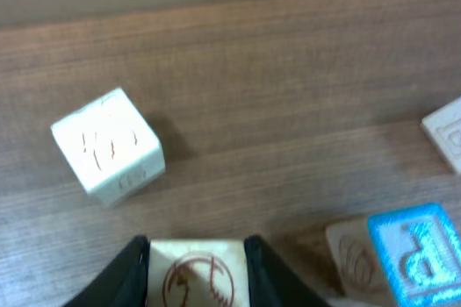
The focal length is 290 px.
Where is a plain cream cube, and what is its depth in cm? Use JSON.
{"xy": [108, 148], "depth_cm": 10.5}
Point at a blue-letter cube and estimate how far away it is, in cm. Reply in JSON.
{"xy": [410, 253], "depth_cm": 9.5}
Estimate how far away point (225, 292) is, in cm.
7.7
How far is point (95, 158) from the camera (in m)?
0.10
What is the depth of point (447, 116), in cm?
12.3
